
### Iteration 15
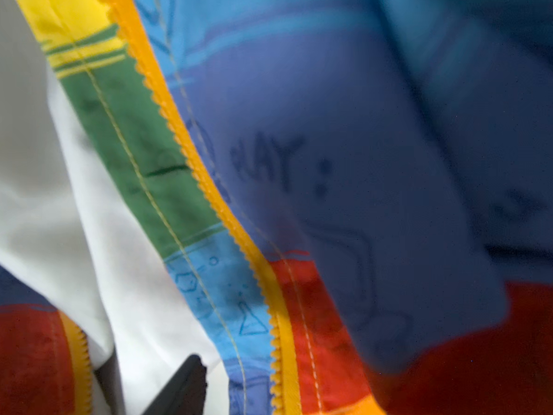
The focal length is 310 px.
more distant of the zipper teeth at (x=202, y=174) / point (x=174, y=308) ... Point (x=174, y=308).
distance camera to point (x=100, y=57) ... 3.2 inches.
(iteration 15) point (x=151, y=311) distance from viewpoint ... 5.0 inches.

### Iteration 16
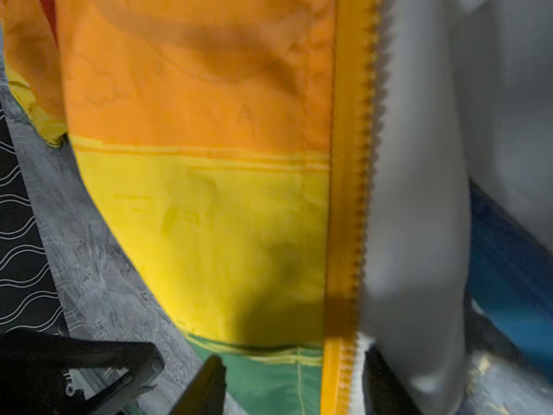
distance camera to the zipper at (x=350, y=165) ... 2.9 inches.

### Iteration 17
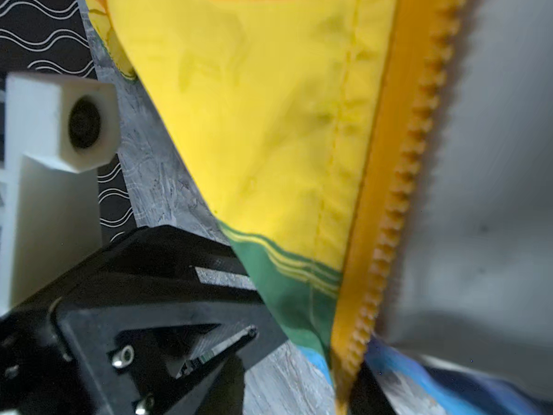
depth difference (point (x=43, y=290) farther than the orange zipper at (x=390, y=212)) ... 2.0 inches.
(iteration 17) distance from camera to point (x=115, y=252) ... 5.5 inches.
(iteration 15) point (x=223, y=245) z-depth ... 4.0 inches.
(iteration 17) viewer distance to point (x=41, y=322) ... 4.3 inches.
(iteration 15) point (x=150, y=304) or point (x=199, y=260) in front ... Point (x=199, y=260).
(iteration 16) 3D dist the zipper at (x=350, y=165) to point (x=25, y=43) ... 11.5 inches.
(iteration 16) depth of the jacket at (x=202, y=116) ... 3.2 inches.
